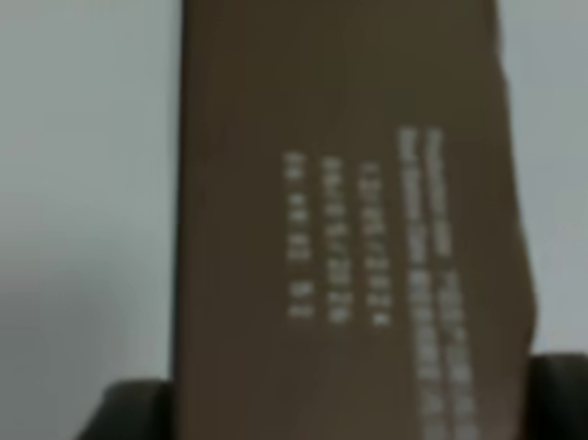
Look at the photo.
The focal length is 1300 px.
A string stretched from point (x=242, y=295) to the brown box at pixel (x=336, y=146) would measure 1.6 cm.
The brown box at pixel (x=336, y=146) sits 11.1 cm from the camera.
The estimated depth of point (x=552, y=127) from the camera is 29.5 cm.
